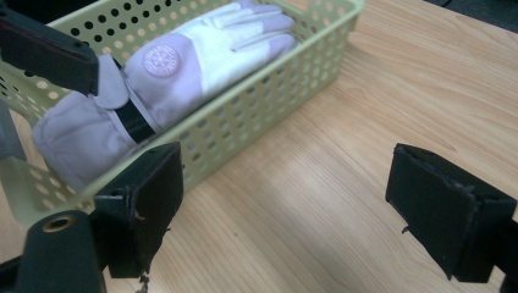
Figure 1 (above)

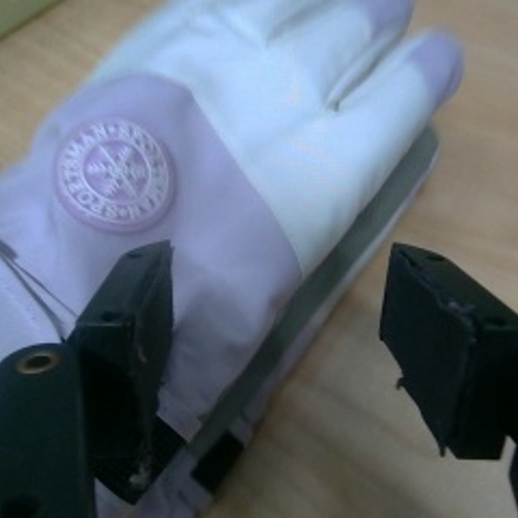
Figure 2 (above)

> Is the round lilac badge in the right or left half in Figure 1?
left
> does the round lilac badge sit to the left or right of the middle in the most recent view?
left
